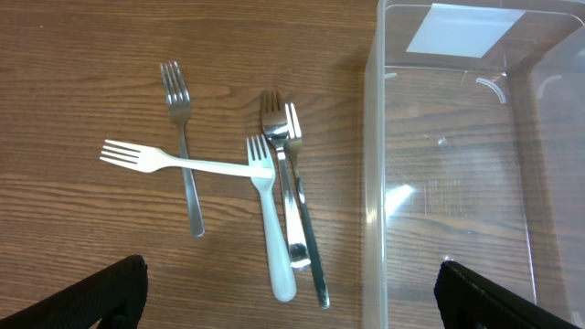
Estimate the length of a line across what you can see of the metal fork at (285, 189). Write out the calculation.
True size ≈ 18.7 cm
Endpoints: (270, 92), (299, 270)
Size in the image = √((299 − 270)² + (270 − 92)²) = 180 px
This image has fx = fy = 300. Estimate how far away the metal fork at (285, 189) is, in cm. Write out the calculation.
Distance = focal length × true size ÷ size in the image = 300 × 18.7 ÷ 180 = 31.2 cm
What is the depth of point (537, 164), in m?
0.31
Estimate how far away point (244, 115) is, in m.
0.32
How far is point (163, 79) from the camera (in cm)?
33.1
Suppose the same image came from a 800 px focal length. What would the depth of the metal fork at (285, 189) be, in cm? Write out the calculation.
Distance = focal length × true size ÷ size in the image = 800 × 18.7 ÷ 180 = 83.1 cm
